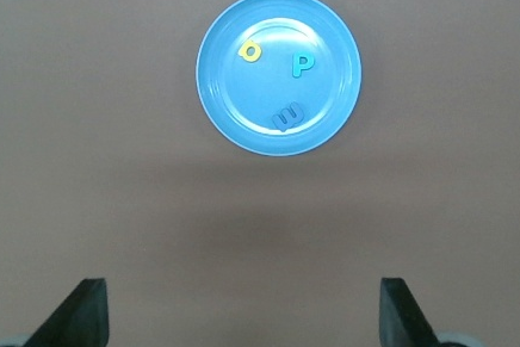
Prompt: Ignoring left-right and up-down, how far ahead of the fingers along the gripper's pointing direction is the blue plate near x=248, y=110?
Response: 413 mm.

